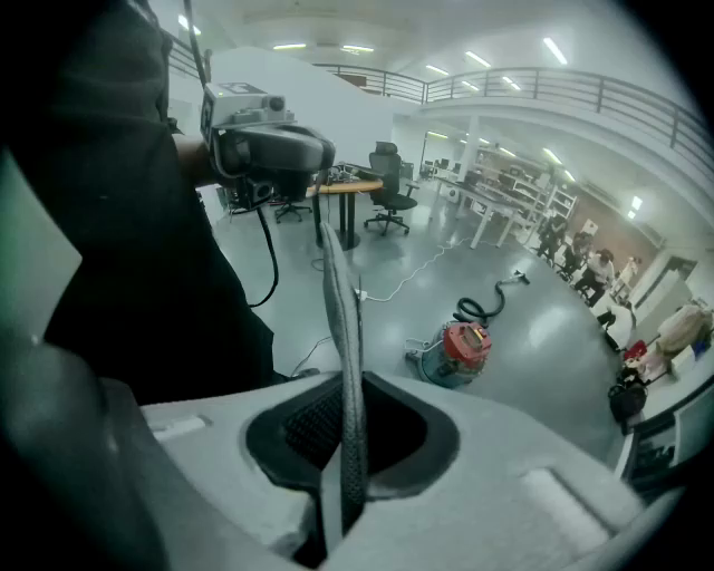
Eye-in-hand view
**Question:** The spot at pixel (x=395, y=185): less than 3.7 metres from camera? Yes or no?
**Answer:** Yes

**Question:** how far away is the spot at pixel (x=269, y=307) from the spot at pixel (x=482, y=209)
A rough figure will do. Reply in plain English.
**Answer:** It comes to 5.2 metres.

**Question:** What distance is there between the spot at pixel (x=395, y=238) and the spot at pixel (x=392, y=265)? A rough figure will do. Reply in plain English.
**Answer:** roughly 0.6 metres

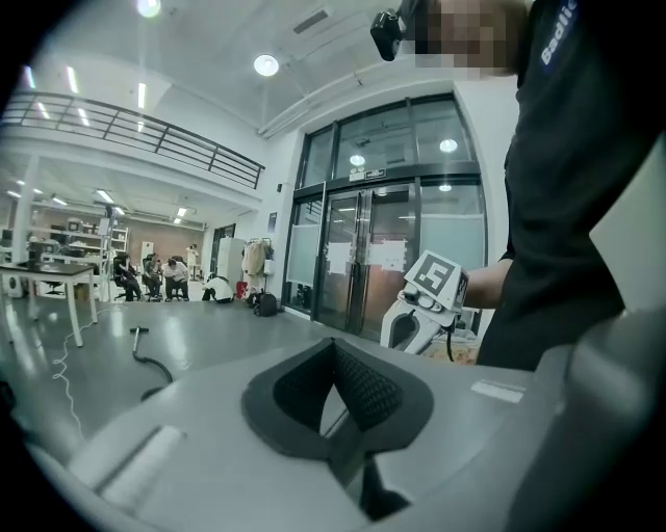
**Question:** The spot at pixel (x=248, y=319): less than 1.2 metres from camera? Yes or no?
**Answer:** No

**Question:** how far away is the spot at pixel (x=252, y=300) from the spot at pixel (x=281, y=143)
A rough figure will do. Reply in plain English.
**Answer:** It comes to 4.1 metres.

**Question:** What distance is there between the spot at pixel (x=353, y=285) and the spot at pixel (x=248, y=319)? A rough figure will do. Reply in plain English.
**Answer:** roughly 2.0 metres

